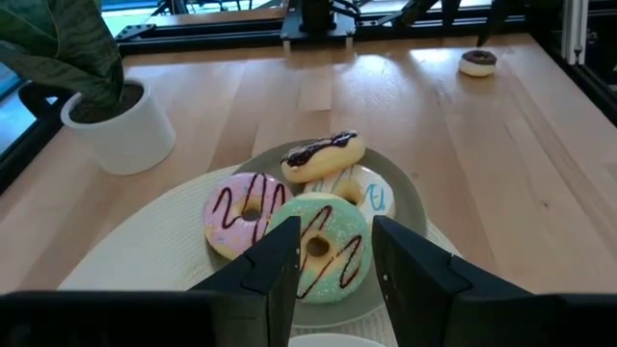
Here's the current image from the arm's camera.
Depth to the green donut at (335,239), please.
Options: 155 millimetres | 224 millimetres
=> 224 millimetres
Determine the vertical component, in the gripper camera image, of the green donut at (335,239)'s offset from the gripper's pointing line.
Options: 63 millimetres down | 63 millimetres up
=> 63 millimetres down
